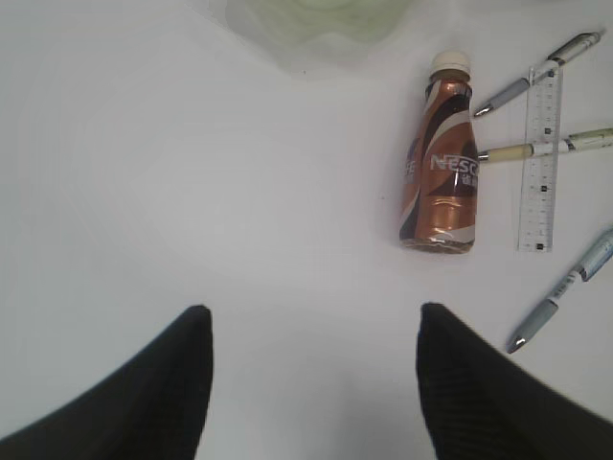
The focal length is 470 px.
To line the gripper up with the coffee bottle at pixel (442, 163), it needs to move 9.8 cm right.
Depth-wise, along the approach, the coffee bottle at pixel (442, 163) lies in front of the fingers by 24.7 cm.
